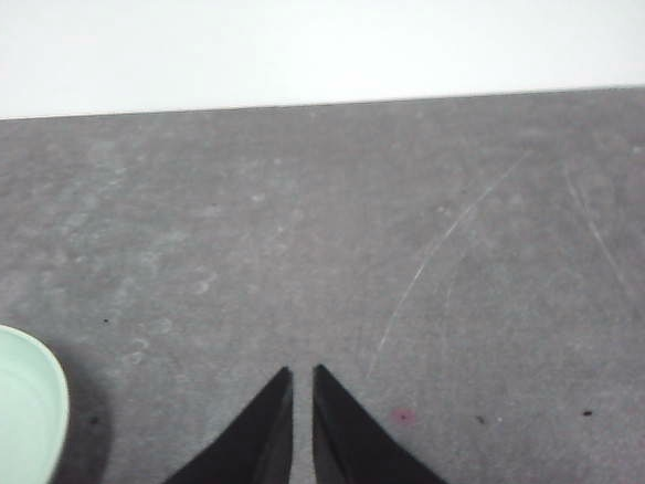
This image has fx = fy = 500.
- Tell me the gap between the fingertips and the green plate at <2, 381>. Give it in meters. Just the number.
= 0.230
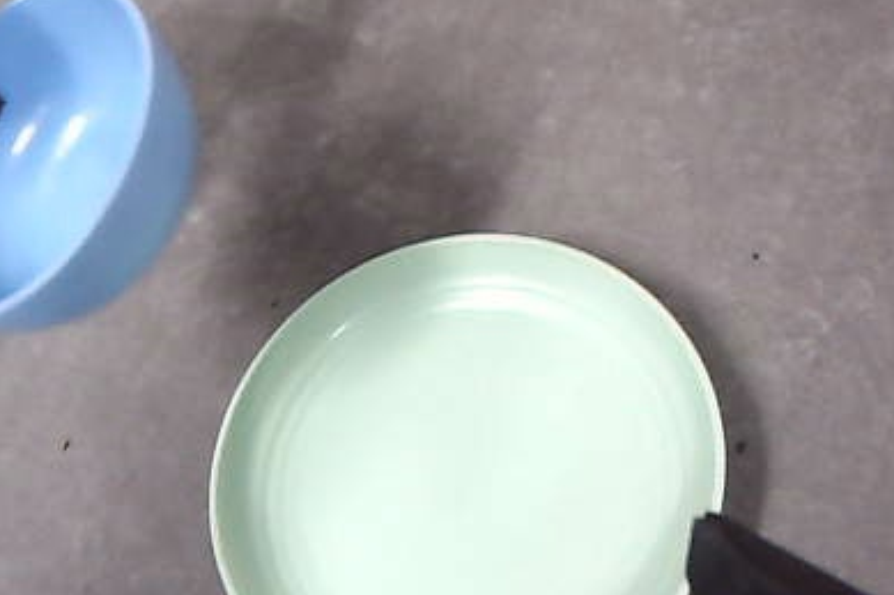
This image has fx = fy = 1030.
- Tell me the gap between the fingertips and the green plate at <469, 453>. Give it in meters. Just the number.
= 0.303
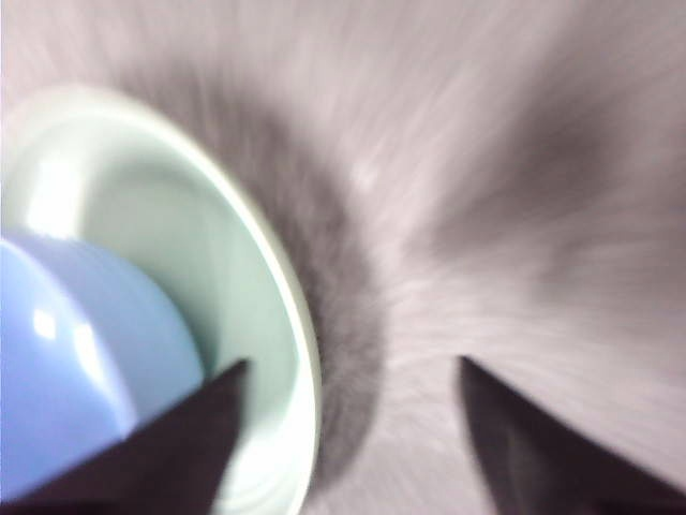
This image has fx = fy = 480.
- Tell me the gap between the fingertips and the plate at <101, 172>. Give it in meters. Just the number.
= 0.163
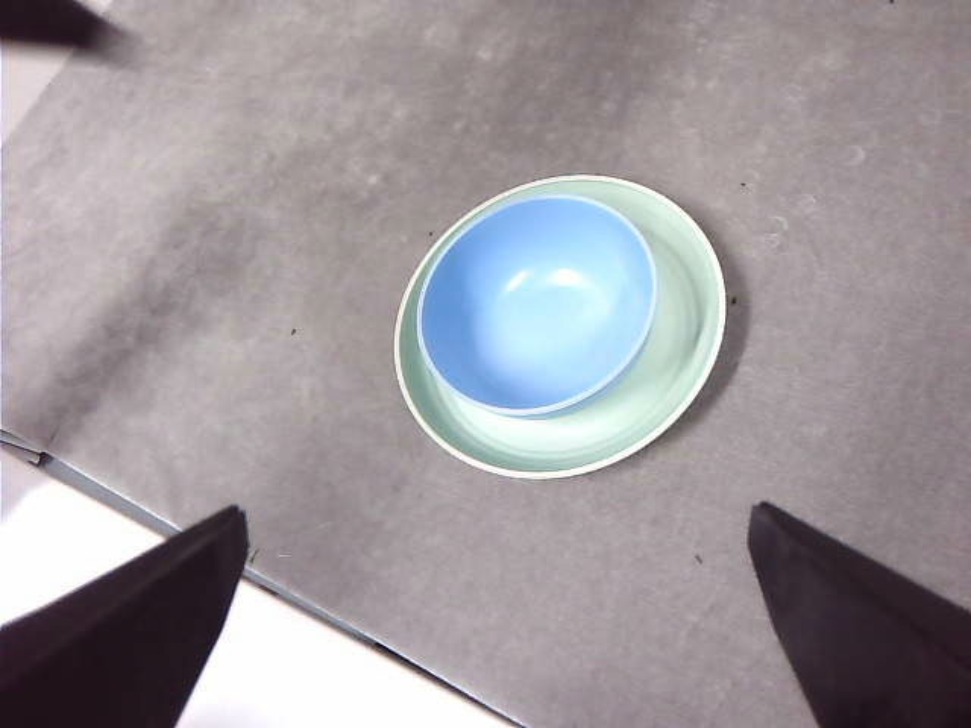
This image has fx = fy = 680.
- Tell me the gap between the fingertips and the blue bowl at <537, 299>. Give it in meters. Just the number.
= 0.329
